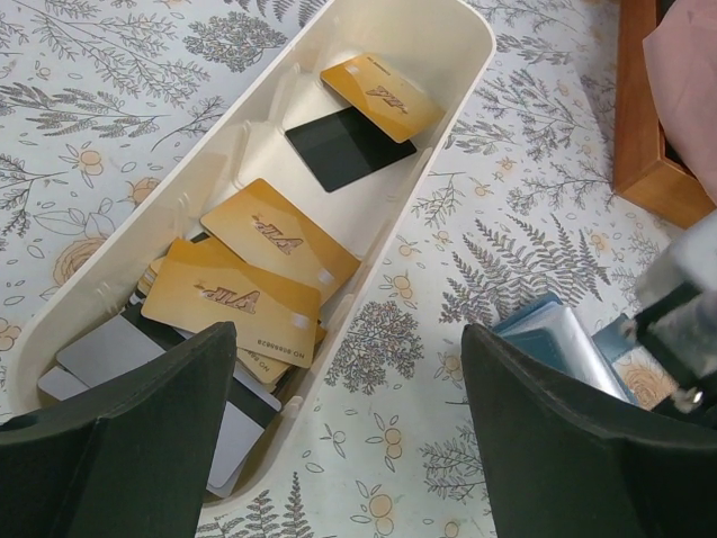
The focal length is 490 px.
Operator: Left or right of the gripper: the white tray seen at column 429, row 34?
Robot: right
Operator: How far sideways must you move the gripper to be aligned with the orange-yellow card seen at column 395, row 105? Measure in millimetres. Roughly is fine. Leave out the unit. Use signs: + is right.
Robot: 30
Operator: Moving forward 200 mm along where it's aimed, does the hand stay short of the white tray? Yes or no?
Robot: yes
